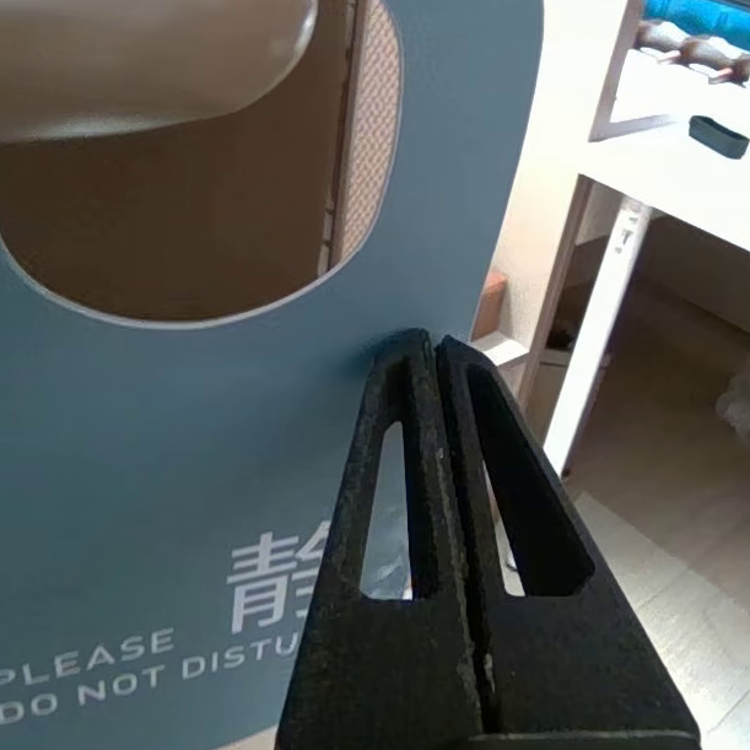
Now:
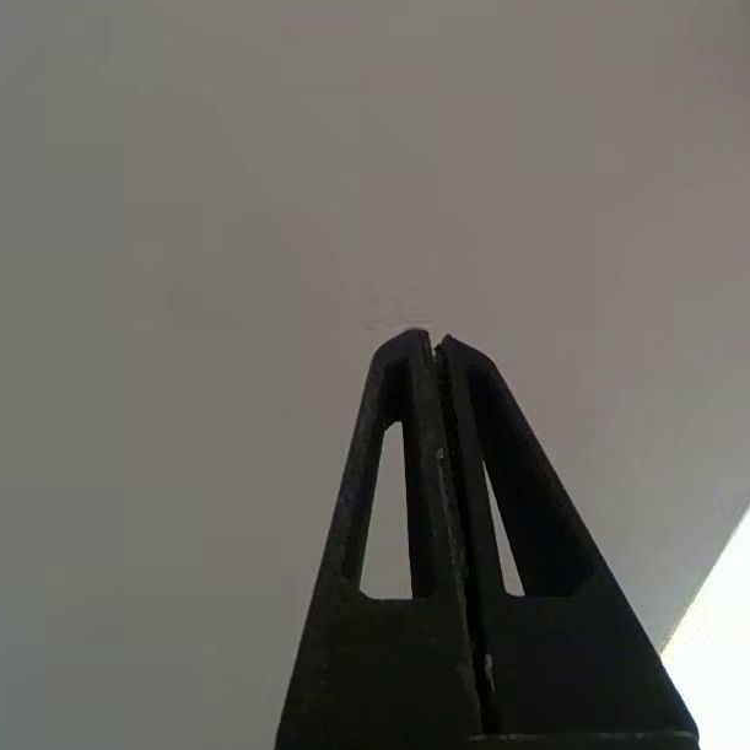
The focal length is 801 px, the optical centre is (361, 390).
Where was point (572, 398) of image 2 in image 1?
out of view
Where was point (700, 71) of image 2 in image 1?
out of view
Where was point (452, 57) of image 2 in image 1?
out of view
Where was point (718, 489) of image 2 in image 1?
out of view
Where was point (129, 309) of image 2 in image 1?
out of view
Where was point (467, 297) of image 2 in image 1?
out of view
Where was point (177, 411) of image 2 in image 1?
out of view
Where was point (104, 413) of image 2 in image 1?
out of view
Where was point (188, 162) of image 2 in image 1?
out of view
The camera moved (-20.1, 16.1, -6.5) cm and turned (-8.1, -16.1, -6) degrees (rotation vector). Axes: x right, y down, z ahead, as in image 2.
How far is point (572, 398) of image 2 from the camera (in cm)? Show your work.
Match in image 1: out of view, so can't triangulate
Depth by eye ≈ 40.6 cm
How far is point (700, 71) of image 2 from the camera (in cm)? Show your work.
Match in image 1: out of view, so can't triangulate
Depth by eye ≈ 29.3 cm
